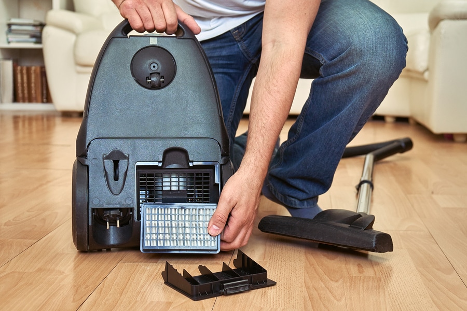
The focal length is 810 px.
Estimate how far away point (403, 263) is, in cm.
150.2
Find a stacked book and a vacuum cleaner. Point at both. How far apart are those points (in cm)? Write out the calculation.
Stacked book: at (24, 31), depth ≈ 451.8 cm
Vacuum cleaner: at (150, 146), depth ≈ 147.6 cm
Gap across the image ≈ 121.3 cm
Depth gap = 451.8 − 147.6 = 304.2 cm
Total distance = √(gap across the image² + depth gap²) = √(121.3² + 304.2²) = 327.5 cm
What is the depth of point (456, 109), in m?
3.05
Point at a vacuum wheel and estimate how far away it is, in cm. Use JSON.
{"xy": [80, 206], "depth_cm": 145.7}
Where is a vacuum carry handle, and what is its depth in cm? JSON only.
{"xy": [127, 29], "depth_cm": 150.8}
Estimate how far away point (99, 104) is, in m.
1.47
